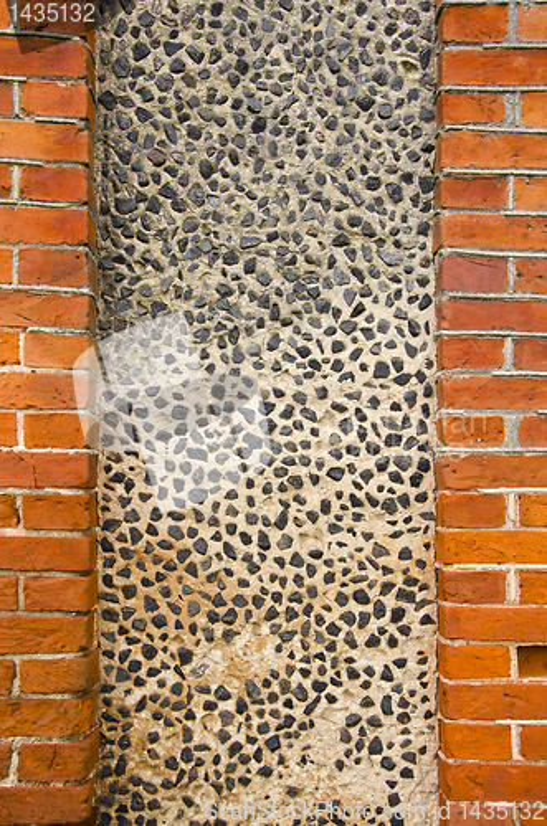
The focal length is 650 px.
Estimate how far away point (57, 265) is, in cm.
89.8
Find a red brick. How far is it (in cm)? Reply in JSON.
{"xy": [58, 760], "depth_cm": 86.6}
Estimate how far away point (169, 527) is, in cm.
94.7
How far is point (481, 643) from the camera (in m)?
0.895
